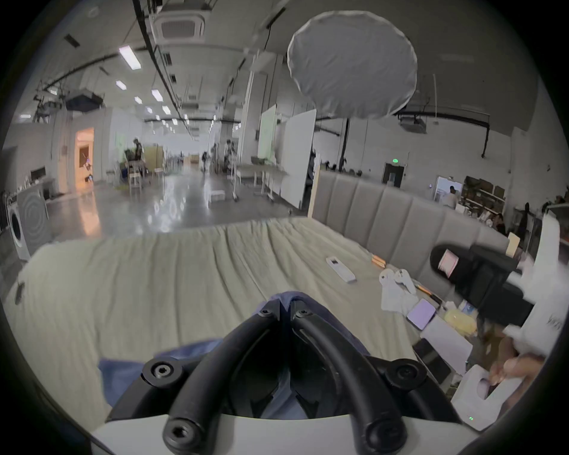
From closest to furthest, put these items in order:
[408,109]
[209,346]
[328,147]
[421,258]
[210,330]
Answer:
[209,346] → [210,330] → [421,258] → [408,109] → [328,147]

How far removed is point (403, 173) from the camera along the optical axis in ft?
19.716

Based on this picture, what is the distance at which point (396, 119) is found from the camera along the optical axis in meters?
5.471

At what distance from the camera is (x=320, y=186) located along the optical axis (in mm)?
1086

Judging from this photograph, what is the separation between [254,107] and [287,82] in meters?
2.267

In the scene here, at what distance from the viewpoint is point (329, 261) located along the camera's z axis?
691 mm

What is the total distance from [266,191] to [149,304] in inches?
161.85

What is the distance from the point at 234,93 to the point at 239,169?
16.228 ft

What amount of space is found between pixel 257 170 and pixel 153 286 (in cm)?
314.1

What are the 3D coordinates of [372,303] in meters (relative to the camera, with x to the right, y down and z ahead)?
(0.290, 0.251, 0.480)

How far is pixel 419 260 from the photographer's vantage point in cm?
57.0

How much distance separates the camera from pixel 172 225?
191.4cm

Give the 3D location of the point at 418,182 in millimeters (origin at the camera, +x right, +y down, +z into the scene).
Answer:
(5516, -1863, 5435)

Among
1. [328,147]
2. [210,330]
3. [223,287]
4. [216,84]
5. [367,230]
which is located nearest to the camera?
[210,330]

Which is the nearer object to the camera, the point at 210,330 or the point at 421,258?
the point at 210,330

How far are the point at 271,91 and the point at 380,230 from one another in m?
6.474

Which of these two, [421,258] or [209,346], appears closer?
[209,346]

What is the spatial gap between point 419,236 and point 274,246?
0.642m

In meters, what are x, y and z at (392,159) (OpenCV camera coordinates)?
(4.886, -3.106, 6.355)

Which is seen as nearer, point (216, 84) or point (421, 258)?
point (421, 258)

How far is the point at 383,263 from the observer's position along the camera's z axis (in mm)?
697

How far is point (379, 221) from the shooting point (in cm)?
74.2

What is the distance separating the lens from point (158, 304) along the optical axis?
357 millimetres
